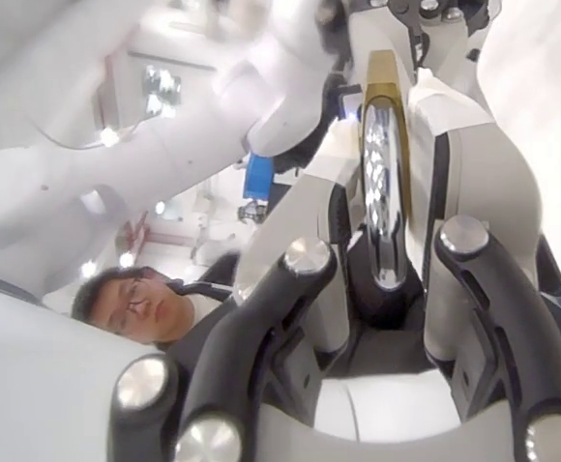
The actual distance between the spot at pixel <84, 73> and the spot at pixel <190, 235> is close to 1.841 metres.
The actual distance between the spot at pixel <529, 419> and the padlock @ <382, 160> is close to 0.059 metres.
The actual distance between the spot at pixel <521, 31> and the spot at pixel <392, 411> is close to 0.393 metres.
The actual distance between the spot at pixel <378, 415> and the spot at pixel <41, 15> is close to 4.884 metres.
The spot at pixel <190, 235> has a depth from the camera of 5.255 metres.
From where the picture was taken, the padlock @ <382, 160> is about 0.103 metres away.
